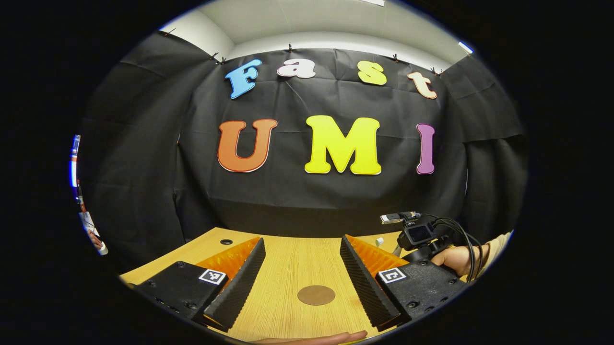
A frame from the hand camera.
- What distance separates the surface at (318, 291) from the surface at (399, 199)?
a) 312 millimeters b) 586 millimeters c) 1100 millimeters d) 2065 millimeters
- b
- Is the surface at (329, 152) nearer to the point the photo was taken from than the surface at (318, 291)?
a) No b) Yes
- a
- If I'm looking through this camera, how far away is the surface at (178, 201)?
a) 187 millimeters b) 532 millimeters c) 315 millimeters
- b
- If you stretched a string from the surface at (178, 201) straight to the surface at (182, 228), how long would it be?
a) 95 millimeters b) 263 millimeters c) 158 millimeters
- c
